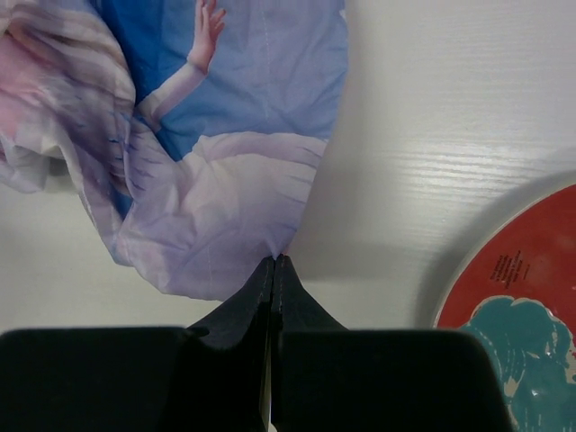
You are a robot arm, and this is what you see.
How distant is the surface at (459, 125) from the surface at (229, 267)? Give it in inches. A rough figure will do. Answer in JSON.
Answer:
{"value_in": 6}
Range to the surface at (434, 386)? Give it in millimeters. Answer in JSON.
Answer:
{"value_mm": 31}
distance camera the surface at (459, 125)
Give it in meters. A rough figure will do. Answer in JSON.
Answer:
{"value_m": 0.20}
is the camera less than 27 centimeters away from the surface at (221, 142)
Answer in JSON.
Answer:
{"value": true}
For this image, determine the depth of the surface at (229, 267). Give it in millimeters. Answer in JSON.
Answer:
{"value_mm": 185}
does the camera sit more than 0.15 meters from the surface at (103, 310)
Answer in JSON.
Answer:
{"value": true}
